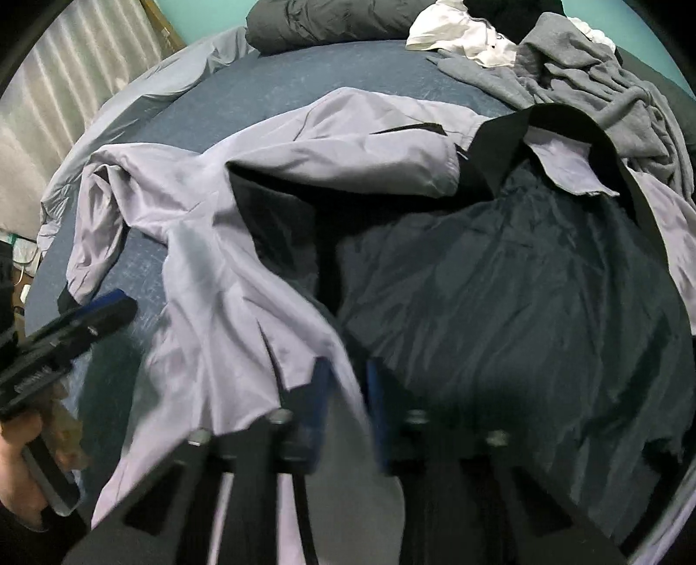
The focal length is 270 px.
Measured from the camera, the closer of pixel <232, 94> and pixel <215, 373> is pixel <215, 373>.
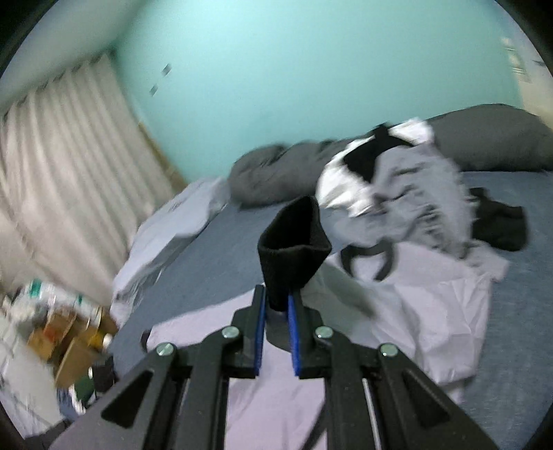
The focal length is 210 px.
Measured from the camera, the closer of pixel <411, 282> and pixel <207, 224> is pixel <411, 282>.
